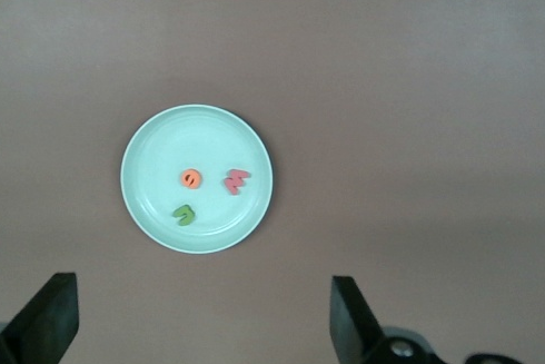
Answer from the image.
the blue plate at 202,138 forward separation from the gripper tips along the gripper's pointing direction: 40.8 centimetres
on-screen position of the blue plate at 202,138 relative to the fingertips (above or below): above
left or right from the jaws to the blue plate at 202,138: left
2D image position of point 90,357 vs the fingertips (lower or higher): lower
